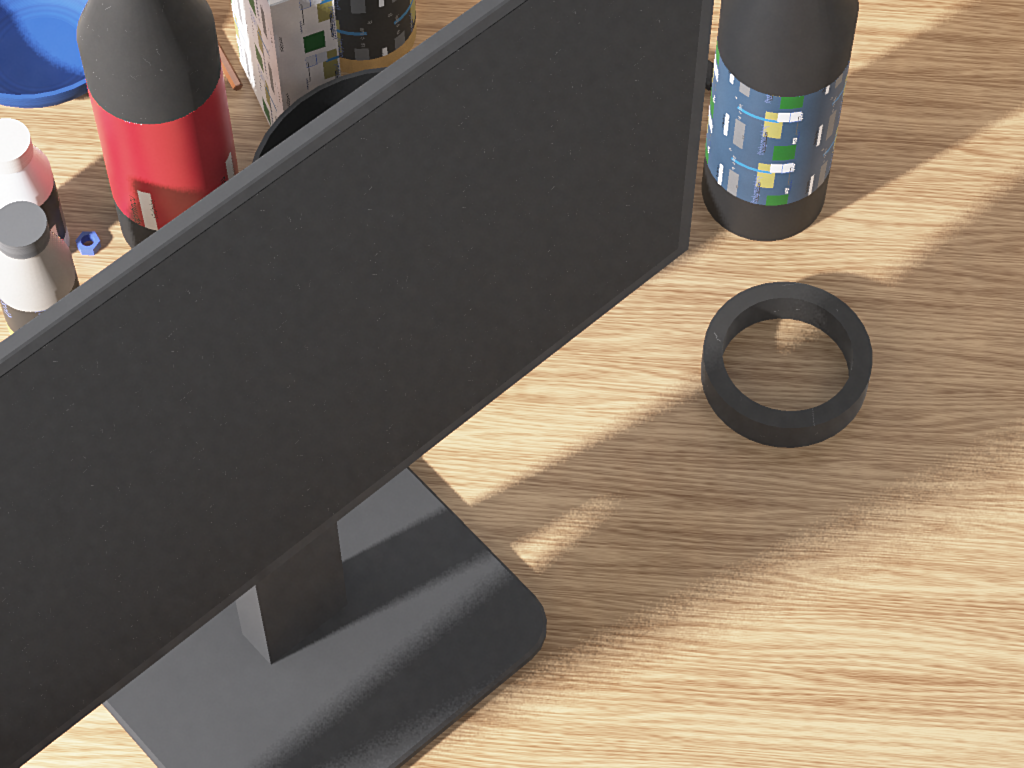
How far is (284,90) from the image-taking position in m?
1.594

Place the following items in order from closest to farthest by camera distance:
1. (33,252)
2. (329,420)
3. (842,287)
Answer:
(329,420) < (33,252) < (842,287)

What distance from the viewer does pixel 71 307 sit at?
3.523 ft

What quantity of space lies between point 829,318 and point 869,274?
2.10 inches

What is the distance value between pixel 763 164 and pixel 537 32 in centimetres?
41.2

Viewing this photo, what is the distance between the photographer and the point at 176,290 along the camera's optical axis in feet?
3.670

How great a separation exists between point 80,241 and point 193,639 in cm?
27.6

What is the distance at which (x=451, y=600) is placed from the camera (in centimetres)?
151.7

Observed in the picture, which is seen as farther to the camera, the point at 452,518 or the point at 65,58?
the point at 65,58

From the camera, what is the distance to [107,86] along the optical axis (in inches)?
58.39

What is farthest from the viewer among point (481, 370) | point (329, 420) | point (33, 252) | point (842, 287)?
point (842, 287)

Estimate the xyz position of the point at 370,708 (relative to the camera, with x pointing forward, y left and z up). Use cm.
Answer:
(148.5, 7.7, -17.7)

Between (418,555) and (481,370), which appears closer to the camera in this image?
(481,370)

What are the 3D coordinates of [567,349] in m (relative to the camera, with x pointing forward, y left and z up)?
(1.608, -0.033, 0.020)

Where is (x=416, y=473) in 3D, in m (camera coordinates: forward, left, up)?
(1.567, 0.055, -0.052)

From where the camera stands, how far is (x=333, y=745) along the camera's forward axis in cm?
147.5

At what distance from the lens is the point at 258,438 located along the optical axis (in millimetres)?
1268

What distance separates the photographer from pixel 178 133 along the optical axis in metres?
1.518

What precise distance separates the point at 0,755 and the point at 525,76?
0.416 metres

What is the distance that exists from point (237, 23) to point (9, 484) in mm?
595

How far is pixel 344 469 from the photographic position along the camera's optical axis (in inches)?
53.57

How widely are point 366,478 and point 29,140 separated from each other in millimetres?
318
